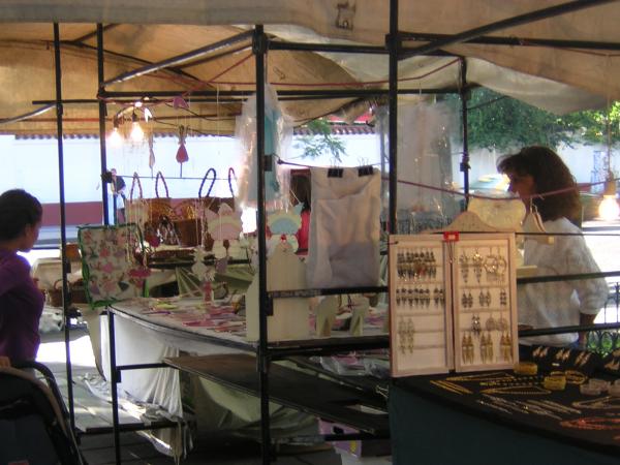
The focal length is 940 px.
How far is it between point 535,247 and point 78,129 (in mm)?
6151

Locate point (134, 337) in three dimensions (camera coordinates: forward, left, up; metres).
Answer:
(6.53, 1.22, -0.73)

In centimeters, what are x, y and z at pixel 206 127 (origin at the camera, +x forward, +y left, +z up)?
(859, 95, 96)

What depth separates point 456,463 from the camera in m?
2.73

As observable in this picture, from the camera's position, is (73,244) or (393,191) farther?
(73,244)

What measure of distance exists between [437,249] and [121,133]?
5.14 meters

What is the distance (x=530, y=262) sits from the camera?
13.4ft

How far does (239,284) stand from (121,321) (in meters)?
0.98

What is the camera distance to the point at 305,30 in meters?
3.47

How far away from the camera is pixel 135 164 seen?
8016 millimetres

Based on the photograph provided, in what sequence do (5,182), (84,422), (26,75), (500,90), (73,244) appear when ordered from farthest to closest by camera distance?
(5,182) > (73,244) > (26,75) > (84,422) > (500,90)

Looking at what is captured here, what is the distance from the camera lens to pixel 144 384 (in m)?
6.52

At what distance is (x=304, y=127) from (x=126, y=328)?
11.1 ft

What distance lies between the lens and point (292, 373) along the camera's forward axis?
4746 mm

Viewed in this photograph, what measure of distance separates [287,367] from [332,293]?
1621 millimetres

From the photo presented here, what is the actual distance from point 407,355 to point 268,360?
2.45 ft

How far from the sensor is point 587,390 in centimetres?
279

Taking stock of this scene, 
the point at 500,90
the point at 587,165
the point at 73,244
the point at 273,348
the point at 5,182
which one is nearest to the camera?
the point at 273,348

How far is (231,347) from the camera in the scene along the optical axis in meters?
3.99

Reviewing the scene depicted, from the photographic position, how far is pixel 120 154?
8195 millimetres

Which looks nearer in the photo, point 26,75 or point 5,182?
point 26,75

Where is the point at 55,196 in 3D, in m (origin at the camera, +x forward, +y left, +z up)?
(23.42, 6.36, 0.89)

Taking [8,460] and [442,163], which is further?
[442,163]
